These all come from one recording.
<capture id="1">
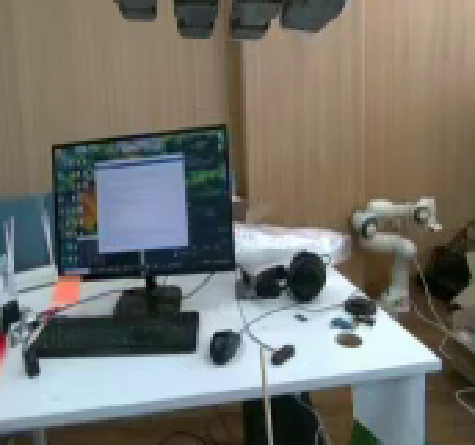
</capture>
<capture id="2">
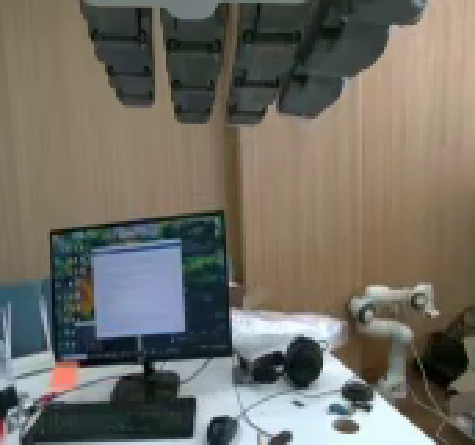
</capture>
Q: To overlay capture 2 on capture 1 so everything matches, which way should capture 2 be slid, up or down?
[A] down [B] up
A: [B] up
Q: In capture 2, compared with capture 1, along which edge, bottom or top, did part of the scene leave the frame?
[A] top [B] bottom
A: [B] bottom
